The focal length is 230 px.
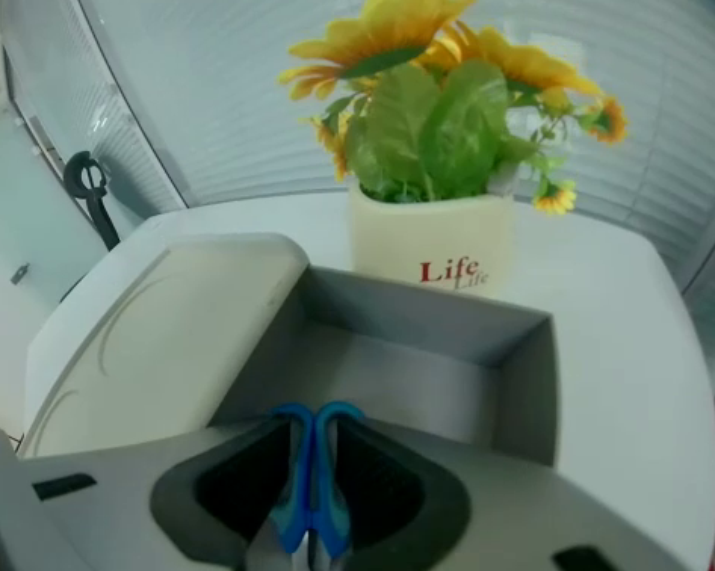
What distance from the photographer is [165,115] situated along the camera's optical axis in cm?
32.8

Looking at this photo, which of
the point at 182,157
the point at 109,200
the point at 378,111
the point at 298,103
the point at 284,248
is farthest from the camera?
the point at 109,200

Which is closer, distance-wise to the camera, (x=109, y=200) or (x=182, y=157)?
(x=182, y=157)

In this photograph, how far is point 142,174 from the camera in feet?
1.555

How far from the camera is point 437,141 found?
10.1 centimetres

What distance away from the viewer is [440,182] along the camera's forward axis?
11.8cm

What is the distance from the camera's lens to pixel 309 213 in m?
0.311

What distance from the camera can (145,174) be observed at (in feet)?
1.543

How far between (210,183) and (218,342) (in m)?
0.532

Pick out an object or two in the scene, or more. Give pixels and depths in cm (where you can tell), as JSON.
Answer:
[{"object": "cream pot", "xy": [398, 239], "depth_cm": 13.4}, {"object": "blue-handled scissors", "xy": [313, 493]}]

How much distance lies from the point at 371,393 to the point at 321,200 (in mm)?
289

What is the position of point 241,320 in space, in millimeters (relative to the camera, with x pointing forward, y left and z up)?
(89, 50, -15)

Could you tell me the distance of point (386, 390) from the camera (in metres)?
0.127

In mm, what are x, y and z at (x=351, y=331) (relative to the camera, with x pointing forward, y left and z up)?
(154, 4, -31)

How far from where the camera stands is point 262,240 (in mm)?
122

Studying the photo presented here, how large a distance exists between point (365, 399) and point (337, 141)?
0.158m

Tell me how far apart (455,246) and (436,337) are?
53 mm

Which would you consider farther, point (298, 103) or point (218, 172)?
point (218, 172)
